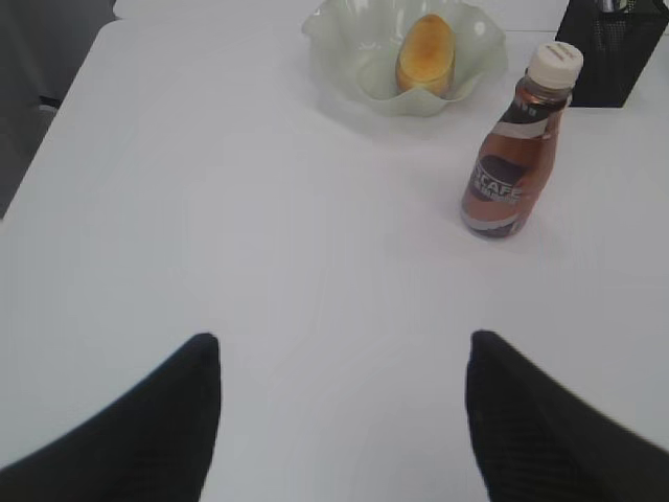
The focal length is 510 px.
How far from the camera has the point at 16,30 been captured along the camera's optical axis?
3.833 feet

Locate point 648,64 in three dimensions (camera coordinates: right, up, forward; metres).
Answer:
(0.367, 0.199, 0.608)

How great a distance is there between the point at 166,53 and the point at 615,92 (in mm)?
489

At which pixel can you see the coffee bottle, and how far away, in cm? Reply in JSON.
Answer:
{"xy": [517, 146], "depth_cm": 36.6}

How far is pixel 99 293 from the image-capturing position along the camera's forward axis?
0.392 metres

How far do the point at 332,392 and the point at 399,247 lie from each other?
136mm

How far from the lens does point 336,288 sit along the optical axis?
1.310 feet

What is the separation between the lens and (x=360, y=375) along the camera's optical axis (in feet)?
1.168

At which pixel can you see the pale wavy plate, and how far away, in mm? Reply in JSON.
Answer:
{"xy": [335, 43], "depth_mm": 553}

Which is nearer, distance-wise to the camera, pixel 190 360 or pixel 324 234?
pixel 190 360

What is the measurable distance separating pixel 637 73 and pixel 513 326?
12.54 inches

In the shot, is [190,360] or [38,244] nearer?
[190,360]

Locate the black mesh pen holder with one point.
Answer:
(612, 53)

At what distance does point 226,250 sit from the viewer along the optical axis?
41.8cm

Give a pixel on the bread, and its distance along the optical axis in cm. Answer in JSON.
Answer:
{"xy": [425, 53], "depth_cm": 49.9}

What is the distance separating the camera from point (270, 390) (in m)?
0.347

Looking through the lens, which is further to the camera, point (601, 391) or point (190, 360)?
point (601, 391)

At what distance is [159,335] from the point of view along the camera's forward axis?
1.220ft

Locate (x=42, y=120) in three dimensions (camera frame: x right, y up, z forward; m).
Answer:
(-0.731, 0.284, 1.297)

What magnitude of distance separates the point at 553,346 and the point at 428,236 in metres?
0.127

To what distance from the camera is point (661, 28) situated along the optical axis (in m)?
0.484
